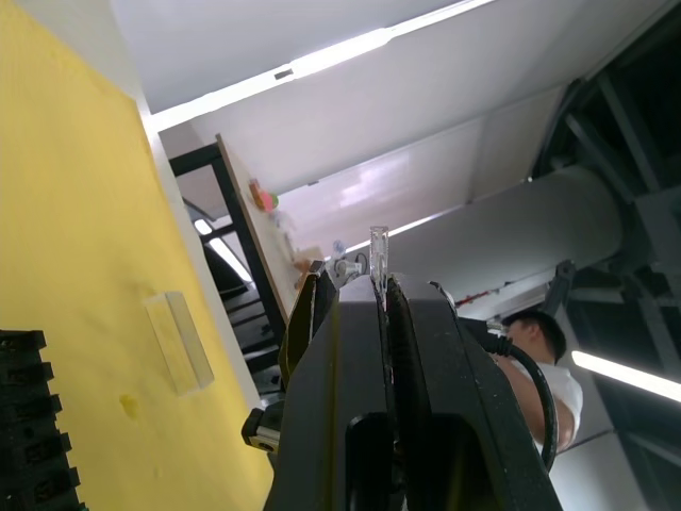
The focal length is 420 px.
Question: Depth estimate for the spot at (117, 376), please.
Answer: 27.6 centimeters

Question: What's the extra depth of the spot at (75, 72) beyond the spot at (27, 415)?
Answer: 24.0 centimeters

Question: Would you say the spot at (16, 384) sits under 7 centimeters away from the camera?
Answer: no

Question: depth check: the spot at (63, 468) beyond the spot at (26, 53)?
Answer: no

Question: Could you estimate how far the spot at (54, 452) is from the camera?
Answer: 15.7 centimeters

